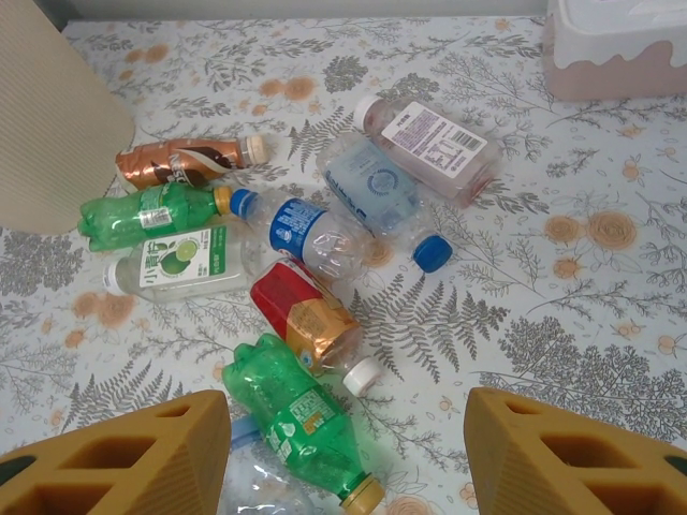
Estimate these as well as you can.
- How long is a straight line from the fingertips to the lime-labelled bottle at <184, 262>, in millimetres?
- 362mm
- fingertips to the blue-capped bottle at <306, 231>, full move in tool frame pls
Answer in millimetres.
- 35mm to the left, then 76mm down, then 283mm forward
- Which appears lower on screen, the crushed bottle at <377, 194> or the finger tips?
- The finger tips
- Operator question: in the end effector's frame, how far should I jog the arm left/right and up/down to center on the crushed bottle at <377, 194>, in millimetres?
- 29mm to the right, then 48mm down
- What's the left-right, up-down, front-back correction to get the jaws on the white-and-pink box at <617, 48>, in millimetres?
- 241mm to the right, then 73mm up, then 346mm forward
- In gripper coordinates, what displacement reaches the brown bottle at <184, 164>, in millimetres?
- 177mm to the left, then 42mm down, then 391mm forward
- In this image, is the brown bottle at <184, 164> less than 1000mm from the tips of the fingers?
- Yep
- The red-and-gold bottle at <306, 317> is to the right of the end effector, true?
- Nope
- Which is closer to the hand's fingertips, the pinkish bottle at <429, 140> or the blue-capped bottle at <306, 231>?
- The blue-capped bottle
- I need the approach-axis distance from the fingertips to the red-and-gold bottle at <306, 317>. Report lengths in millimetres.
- 221mm
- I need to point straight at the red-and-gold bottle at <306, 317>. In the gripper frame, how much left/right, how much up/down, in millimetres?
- 32mm to the left, then 126mm down
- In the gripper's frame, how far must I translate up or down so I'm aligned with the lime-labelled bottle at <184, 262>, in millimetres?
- 118mm down
